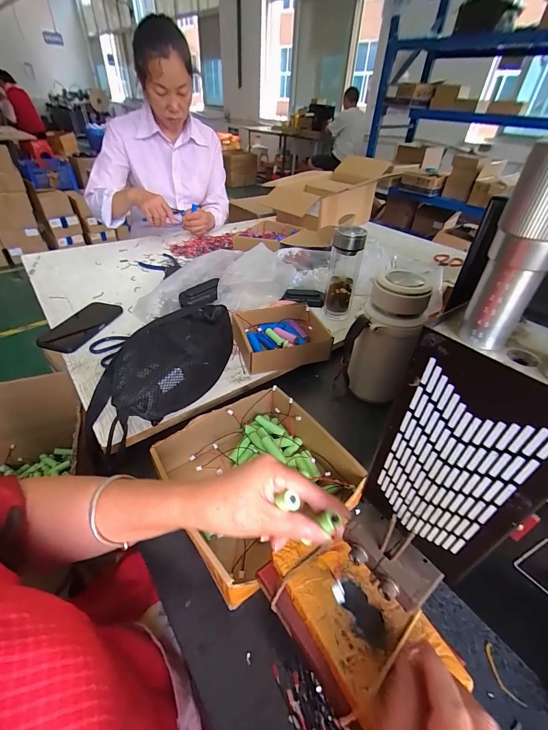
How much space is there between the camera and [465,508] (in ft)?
0.48

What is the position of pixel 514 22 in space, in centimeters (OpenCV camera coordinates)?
(128.6, -183.5, 170.2)

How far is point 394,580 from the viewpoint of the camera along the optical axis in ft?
0.62

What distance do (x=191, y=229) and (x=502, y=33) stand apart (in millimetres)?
2112

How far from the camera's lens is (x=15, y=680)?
166 mm

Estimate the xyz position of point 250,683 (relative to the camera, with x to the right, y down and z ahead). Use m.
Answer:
(-0.022, 0.288, 0.287)

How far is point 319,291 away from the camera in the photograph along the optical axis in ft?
2.57

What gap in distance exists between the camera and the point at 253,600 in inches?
13.23

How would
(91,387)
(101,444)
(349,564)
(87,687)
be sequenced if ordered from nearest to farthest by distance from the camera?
(87,687) → (349,564) → (101,444) → (91,387)

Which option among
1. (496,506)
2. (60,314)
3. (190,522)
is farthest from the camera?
(60,314)

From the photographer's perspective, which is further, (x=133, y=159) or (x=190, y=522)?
(x=133, y=159)

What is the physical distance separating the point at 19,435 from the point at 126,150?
101.0 cm

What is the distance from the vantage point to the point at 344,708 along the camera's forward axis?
0.23 metres

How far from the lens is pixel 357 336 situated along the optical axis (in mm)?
501

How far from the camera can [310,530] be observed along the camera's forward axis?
0.841 feet

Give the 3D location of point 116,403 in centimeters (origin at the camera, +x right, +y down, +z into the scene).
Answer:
(-21.9, 5.4, 44.3)

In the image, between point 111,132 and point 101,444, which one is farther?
point 111,132

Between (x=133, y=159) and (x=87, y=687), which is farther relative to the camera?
(x=133, y=159)

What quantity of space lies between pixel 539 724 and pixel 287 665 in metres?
0.22

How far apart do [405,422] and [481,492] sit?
0.04m

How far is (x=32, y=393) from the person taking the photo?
0.62 meters

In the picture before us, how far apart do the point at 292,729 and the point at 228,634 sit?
0.09 meters

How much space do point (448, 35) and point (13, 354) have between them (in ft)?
10.65
